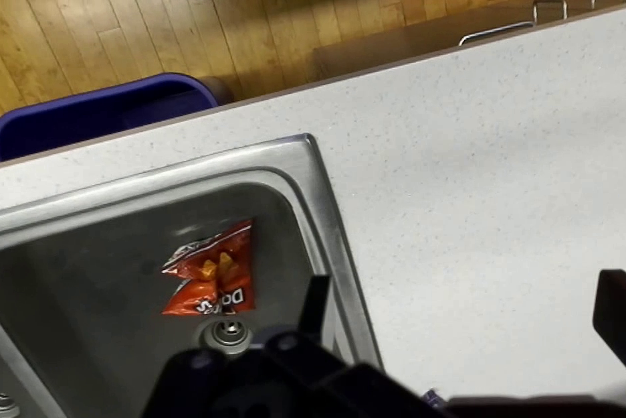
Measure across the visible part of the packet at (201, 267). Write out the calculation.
True size ≈ 11.3 cm
Opposite edges: (163, 269), (250, 266)
Size in the image = √((250 - 163)² + (269 - 266)²) = 87 px
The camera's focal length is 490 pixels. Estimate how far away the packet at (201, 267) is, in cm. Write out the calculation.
Distance from the camera = focal length × true size / size in the image = 490 × 11.3 / 87 = 63.6 cm
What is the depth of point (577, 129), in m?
0.57
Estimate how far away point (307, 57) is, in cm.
129.6
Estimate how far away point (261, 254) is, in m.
0.71
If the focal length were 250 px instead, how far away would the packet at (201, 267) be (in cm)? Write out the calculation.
Distance from the camera = focal length × true size / size in the image = 250 × 11.3 / 87 = 32.5 cm
